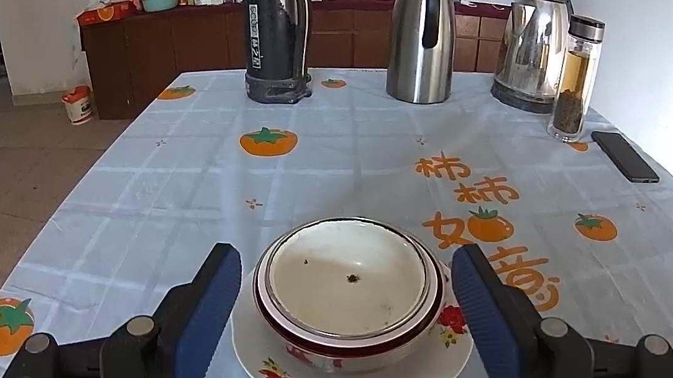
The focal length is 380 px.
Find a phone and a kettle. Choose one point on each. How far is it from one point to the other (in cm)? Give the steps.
Phone: pixel (618, 149), depth ≈ 55.2 cm
Kettle: pixel (421, 48), depth ≈ 66.4 cm
Offset in the image plane ≈ 39.2 cm
Depth offset = 66.4 - 55.2 = 11.2 cm
Distance = √(offset in the image plane² + depth offset²) = √(39.2² + 11.2²) = 40.8 cm
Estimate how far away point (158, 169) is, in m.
0.500
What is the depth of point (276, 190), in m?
0.461
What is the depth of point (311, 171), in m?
0.500
